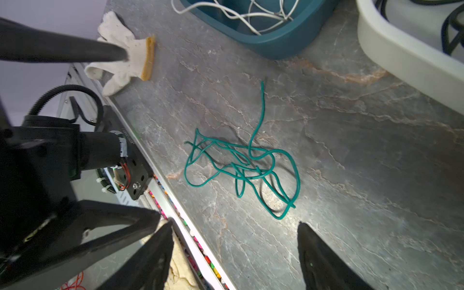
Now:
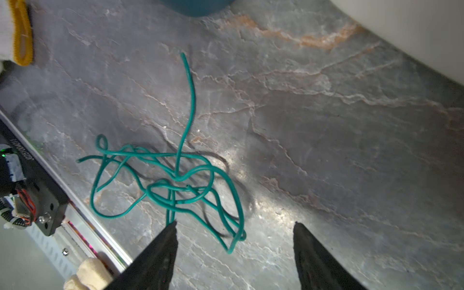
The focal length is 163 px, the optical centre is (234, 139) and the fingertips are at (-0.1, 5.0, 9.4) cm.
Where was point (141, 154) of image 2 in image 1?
[221, 144]
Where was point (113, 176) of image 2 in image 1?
[197, 157]
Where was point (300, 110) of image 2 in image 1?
[342, 122]
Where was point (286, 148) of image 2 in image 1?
[330, 148]
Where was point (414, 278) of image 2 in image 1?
[430, 257]
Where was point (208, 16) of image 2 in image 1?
[281, 59]
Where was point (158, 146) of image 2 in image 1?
[231, 141]
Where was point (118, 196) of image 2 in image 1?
[193, 175]
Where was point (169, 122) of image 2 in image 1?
[242, 125]
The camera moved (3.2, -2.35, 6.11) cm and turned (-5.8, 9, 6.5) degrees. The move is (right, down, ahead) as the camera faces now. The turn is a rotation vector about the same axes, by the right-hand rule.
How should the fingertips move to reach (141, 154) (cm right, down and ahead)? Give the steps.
Same point in image 1: (221, 144)
Lens distortion: small
With the camera's turn undone = (221, 144) rotated by (5.8, -9, -6.5) degrees = (194, 130)
Shift in x = 194 − 141 = 53 px
Pixels from centre = 194 − 234 = -40 px
Depth = (focal length × move right − pixels from centre × move ahead) / shift = (163 × 3.2 − (-40) × 6.11) / 53 = (521.6 − (-244.4)) / 53 = 766 / 53 = 14.5 cm
Right of the camera = (x − centre x) × depth / focal length = (141 − 234) × 14.5 / 163 = -8.3 cm
Down from the camera = (y − centre y) × depth / focal length = (154 − 139) × 14.5 / 163 = 1.3 cm
From the fingertips = (right, down, depth) − fingertips = (-8.3, 1.3, 14.5) − (-0.1, 5.0, 9.4) = (-8.2, -3.7, 5.1) cm
Between the fingers? no
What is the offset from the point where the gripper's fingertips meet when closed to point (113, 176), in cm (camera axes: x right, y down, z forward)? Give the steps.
Same point in image 1: (197, 157)
Lens distortion: small
With the camera's turn undone = (197, 157) rotated by (5.8, -9, -6.5) degrees = (171, 147)
Shift in x = 171 − 113 = 58 px
Pixels from centre = 171 − 234 = -63 px
Depth = (focal length × move right − pixels from centre × move ahead) / shift = (163 × 3.2 − (-63) × 6.11) / 58 = (521.6 − (-384.93)) / 58 = 906.53 / 58 = 15.6 cm
Right of the camera ≈ -11.7 cm
Down from the camera ≈ 3.3 cm
From the fingertips = (right, down, depth) − fingertips = (-11.7, 3.3, 15.6) − (-0.1, 5.0, 9.4) = (-11.6, -1.7, 6.2) cm
Between the fingers? no
